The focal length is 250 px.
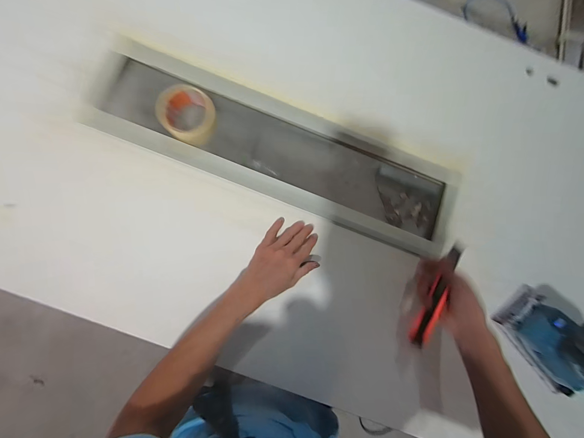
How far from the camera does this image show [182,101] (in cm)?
48.1

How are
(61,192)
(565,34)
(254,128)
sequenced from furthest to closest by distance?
(565,34) → (254,128) → (61,192)

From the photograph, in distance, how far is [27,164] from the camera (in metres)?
0.437

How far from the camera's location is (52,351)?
1.276 meters

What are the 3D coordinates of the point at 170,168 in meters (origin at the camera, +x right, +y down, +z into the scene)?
(-0.242, -0.101, 0.493)

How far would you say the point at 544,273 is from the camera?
516 mm

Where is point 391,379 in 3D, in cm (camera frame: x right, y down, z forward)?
(19.0, 30.7, 47.5)

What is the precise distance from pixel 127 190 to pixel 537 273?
0.867 m

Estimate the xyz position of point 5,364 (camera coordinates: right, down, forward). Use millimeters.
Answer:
(-1496, 761, 1294)

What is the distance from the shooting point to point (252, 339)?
17.95 inches

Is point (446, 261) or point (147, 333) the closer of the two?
point (446, 261)

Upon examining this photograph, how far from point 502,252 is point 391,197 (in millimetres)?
790

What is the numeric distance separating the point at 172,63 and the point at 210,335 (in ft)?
1.706

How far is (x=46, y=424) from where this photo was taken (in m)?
1.342

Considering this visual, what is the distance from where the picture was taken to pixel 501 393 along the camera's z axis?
347 millimetres

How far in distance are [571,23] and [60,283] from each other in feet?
9.389

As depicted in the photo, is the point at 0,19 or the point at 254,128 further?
the point at 254,128

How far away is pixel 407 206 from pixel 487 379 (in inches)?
43.13

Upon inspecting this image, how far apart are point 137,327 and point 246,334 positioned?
0.717 ft

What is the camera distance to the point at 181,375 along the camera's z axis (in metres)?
0.333

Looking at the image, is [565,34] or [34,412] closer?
[34,412]

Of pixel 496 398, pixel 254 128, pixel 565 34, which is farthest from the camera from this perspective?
pixel 565 34

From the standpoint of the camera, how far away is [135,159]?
18.64 inches
